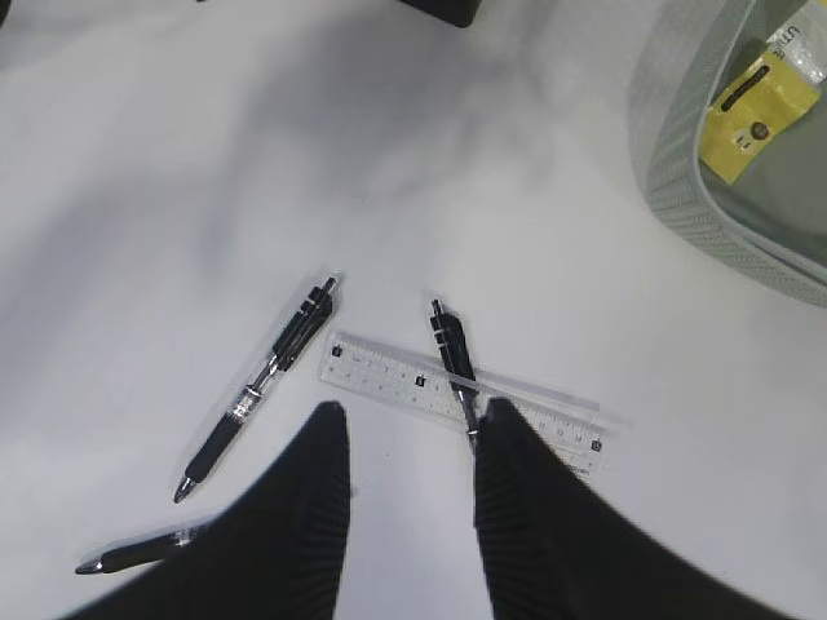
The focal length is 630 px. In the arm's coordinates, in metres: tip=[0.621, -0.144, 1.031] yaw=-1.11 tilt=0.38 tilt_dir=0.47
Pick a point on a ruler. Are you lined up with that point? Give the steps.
Ruler: at (394, 377)
Where the gripper would land: (402, 309)
Gap right in the picture ≈ -0.004 m
Gap up in the picture ≈ -0.038 m
Picture right, in the arm's axes = (cos(yaw), sin(yaw)) = (cos(-1.11), sin(-1.11)) = (0.445, -0.896)
Picture up, in the arm's axes = (-sin(yaw), cos(yaw)) = (0.896, 0.445)
Move = gap right × picture right + gap up × picture up = -0.004 × (0.445, -0.896) + (-0.038) × (0.896, 0.445) = (-0.036, -0.013) m
Target = tip + move = (0.621, -0.144) + (-0.036, -0.013) = (0.585, -0.157) m
Length of the move = √((-0.036)² + (-0.013)²) = 0.038 m
Lined up (within 0.02 m)? 0.038 ≥ 0.02, so no
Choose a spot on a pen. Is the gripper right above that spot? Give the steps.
Pen: at (317, 309)
Where the gripper would land: (402, 309)
Gap right in the picture ≈ -0.047 m
Gap up in the picture ≈ 0.001 m
Picture right, in the arm's axes = (cos(yaw), sin(yaw)) = (cos(-1.11), sin(-1.11)) = (0.445, -0.896)
Picture up, in the arm's axes = (-sin(yaw), cos(yaw)) = (0.896, 0.445)
Move = gap right × picture right + gap up × picture up = -0.047 × (0.445, -0.896) + 0.001 × (0.896, 0.445) = (-0.020, 0.043) m
Target = tip + move = (0.621, -0.144) + (-0.020, 0.043) = (0.601, -0.101) m
Length of the move = √((-0.020)² + 0.043²) = 0.047 m
Lined up (within 0.02 m)? 0.047 ≥ 0.02, so no
